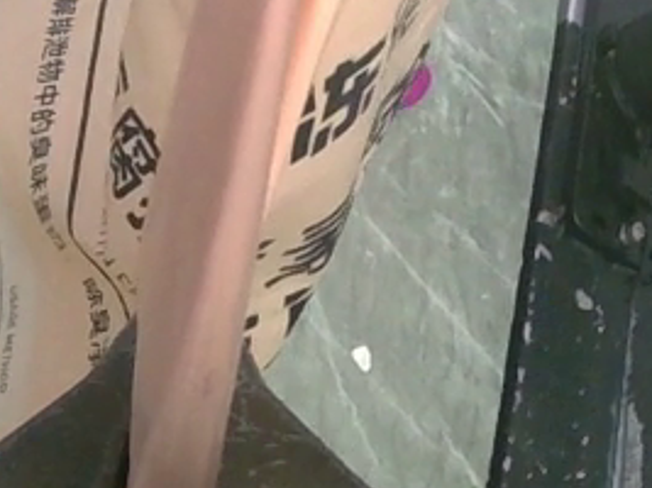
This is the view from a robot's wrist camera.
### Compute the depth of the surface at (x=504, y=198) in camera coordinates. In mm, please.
490mm.

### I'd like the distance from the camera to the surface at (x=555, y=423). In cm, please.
47.1cm.

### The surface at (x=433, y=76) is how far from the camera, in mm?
483mm.

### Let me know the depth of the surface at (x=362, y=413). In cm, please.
41.3cm.

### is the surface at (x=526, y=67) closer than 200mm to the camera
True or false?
False.

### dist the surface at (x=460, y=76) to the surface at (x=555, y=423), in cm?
16.1cm.

